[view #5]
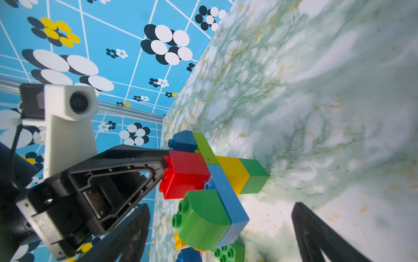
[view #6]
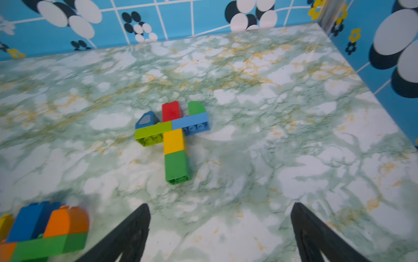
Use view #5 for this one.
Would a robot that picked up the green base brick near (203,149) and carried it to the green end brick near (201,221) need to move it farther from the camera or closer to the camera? Closer.
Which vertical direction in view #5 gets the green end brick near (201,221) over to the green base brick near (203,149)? Up.
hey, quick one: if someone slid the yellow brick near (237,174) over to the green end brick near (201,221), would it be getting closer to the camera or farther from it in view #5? Closer.
